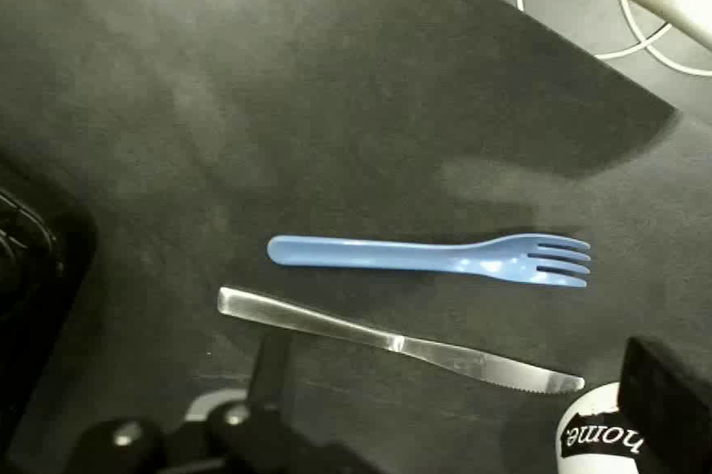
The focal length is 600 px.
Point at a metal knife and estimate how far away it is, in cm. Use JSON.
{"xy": [398, 343], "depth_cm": 35.2}
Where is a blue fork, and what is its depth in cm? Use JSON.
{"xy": [427, 256], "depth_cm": 32.2}
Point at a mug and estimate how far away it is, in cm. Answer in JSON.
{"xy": [599, 441], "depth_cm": 29.3}
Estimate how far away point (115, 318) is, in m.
0.398
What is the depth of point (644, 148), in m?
0.282
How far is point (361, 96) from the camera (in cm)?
30.5
